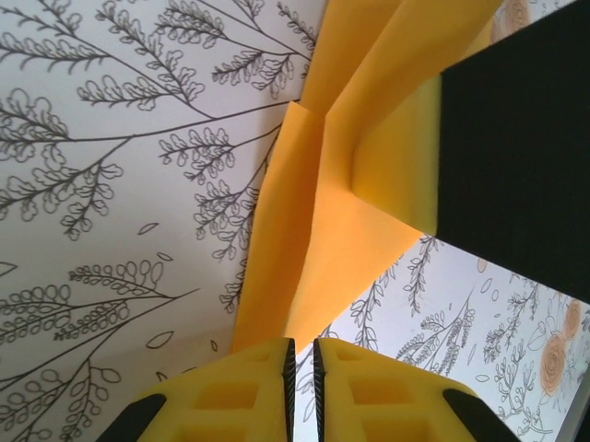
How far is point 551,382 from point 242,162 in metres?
0.257

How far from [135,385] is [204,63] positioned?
0.264 feet

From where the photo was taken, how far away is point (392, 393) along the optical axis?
0.230 feet

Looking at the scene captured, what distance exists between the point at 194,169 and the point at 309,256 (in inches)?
1.67

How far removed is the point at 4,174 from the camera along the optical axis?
69 millimetres

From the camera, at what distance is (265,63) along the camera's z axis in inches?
3.97

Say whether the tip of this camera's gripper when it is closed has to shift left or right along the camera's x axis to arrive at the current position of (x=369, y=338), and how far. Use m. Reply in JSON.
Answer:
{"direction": "right", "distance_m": 0.024}

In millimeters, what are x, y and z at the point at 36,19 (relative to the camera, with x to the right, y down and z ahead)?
(-52, -40, 71)

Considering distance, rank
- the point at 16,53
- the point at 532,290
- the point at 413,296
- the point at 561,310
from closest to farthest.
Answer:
the point at 16,53
the point at 413,296
the point at 532,290
the point at 561,310

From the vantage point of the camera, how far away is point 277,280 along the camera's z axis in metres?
0.105

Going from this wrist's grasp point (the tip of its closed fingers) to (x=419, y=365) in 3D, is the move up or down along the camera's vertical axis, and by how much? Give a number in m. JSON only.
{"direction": "down", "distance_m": 0.025}

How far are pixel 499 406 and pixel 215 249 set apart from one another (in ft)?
0.611

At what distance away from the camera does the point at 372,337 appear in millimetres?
131

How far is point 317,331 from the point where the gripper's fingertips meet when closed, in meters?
0.022

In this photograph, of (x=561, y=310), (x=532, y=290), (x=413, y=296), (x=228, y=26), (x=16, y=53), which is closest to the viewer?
(x=16, y=53)

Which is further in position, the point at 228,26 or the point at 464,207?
the point at 228,26

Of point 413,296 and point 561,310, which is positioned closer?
point 413,296

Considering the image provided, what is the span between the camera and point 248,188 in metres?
0.099

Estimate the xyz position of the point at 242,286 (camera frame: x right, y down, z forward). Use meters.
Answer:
(-0.015, 0.018, 0.099)

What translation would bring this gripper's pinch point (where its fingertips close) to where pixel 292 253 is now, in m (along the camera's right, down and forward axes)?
(-0.003, -0.025, 0.013)

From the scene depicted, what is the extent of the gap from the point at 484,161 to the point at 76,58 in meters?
0.087

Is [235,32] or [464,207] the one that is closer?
[464,207]

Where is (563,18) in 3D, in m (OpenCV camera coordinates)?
(0.047, -0.036, 0.063)

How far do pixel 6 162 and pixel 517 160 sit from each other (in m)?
0.098

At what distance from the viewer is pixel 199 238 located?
0.092 m

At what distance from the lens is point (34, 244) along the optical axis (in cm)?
7.2

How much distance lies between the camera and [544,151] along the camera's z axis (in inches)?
2.55
